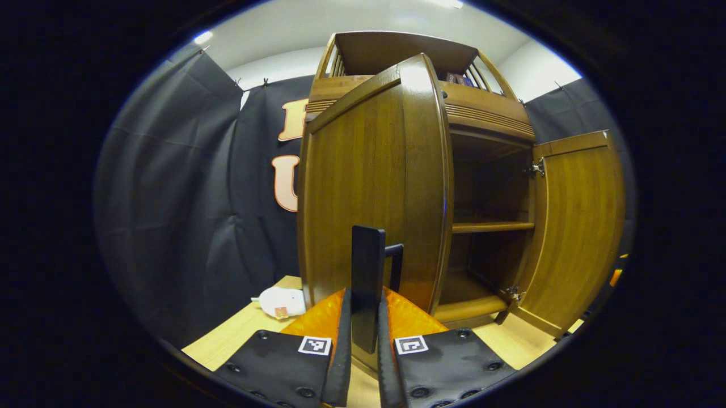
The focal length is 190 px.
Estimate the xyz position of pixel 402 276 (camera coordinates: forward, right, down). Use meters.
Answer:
(0.146, 0.036, 0.069)

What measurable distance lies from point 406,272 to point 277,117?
113.2 cm

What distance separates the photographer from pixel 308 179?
13.36 inches

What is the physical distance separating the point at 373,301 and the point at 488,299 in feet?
1.69

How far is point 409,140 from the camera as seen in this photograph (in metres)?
0.14

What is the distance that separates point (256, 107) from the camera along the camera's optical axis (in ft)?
2.87

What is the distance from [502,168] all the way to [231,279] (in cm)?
127.8

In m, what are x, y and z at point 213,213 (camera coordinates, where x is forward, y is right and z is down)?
(0.668, -0.722, 0.038)

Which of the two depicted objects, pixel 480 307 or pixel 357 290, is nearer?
pixel 357 290

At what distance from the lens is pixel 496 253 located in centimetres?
45.6

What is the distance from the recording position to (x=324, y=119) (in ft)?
0.94

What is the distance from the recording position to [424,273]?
132 mm

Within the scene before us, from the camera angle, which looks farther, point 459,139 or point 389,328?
point 459,139

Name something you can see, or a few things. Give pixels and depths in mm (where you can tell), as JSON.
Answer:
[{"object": "shoe cabinet", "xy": [488, 119], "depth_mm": 292}, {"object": "wooden table", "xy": [238, 334]}]

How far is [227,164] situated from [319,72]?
75.6 centimetres

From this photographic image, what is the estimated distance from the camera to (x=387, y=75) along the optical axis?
0.531 feet

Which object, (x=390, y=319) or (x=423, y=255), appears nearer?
(x=390, y=319)

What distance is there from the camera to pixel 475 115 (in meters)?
0.30
